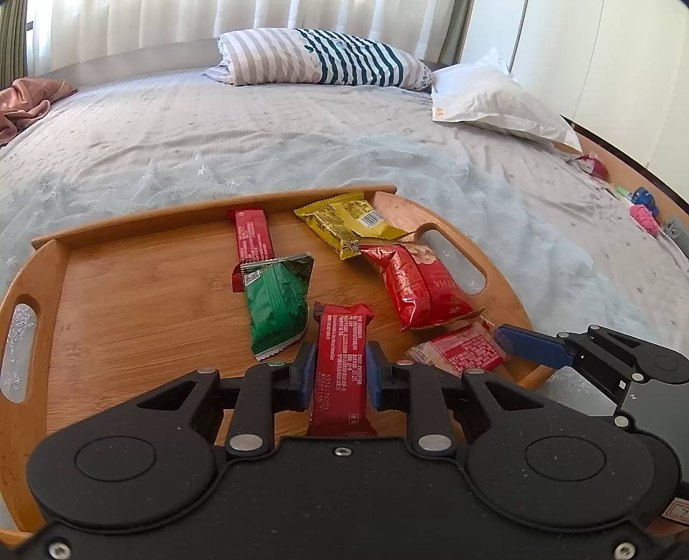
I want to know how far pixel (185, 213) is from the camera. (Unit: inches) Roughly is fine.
10
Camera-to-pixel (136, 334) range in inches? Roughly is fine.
7
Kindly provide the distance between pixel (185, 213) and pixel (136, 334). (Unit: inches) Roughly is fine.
5
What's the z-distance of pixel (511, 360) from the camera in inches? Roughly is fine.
8
